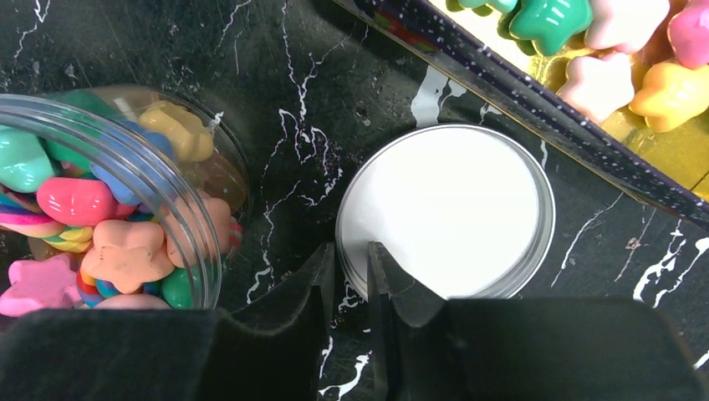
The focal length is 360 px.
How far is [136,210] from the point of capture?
11.1 cm

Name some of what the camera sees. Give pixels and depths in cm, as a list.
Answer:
- open jar [194,238]: 8.8 cm

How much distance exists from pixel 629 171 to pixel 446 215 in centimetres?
6.4

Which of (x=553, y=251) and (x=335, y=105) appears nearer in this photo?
(x=335, y=105)

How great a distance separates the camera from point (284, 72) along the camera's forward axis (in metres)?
0.13

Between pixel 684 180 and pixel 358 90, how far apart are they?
134 millimetres

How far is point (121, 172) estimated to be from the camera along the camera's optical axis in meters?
0.08

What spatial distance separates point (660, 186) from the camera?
0.09 m

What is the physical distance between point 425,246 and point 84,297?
12.2cm

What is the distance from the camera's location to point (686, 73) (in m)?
0.12

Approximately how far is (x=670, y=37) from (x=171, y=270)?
175 millimetres

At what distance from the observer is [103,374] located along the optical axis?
30 mm

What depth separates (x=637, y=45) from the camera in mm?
113

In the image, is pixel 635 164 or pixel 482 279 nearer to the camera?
pixel 635 164

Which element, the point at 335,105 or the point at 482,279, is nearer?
the point at 335,105

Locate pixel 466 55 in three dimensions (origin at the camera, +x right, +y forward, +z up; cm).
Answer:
(2.6, 8.4, 3.5)

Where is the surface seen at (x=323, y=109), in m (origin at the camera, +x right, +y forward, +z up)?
(-0.011, 0.133, 0.035)

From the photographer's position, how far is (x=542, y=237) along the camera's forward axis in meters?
0.15
